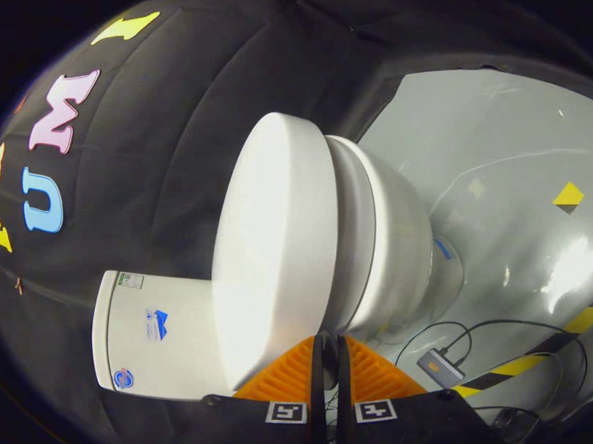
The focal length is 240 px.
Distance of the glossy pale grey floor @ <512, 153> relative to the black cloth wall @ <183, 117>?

871 millimeters

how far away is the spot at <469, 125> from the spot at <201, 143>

769 millimeters

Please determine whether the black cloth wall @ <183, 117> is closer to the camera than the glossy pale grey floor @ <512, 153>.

No

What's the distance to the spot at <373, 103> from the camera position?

759 millimeters

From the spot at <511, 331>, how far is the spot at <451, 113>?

615 millimeters

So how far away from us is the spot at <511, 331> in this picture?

257 millimeters

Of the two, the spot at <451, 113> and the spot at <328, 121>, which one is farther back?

The spot at <328, 121>

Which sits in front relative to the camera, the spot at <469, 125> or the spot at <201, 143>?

The spot at <469, 125>

